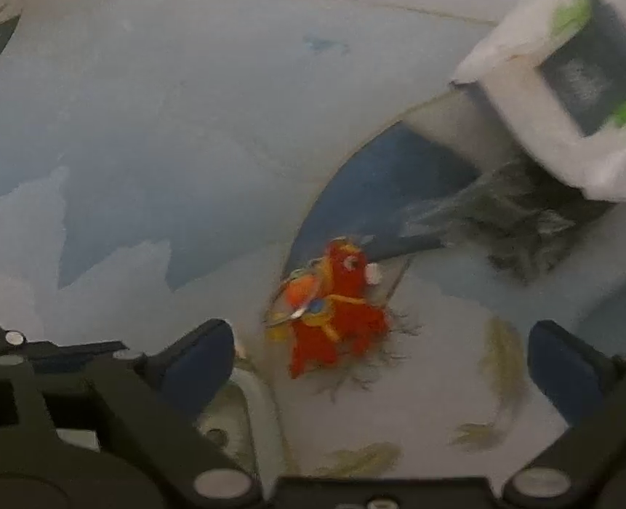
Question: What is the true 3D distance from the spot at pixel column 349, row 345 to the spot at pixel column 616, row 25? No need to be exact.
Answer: Approx. 0.16 metres

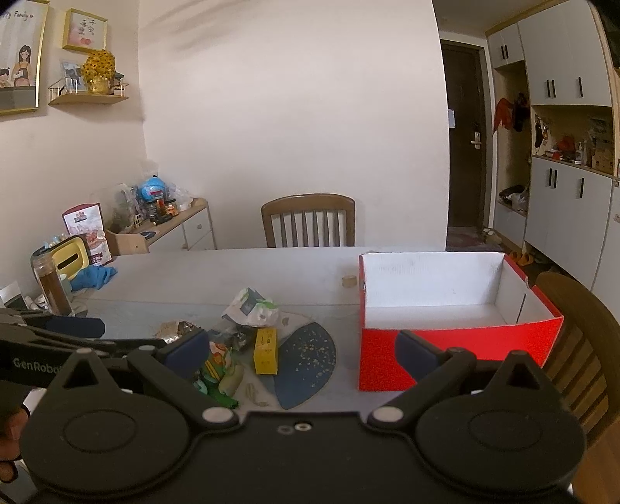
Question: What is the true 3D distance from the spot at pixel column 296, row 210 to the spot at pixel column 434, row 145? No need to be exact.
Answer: Approx. 0.77 metres

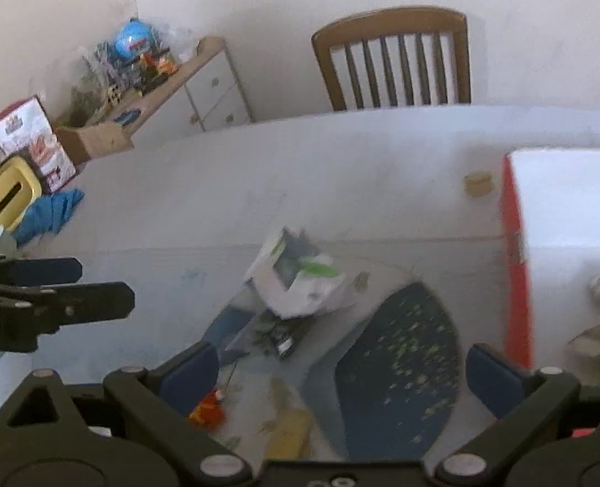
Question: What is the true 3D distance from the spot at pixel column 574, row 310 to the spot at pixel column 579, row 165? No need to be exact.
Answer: Approx. 0.12 metres

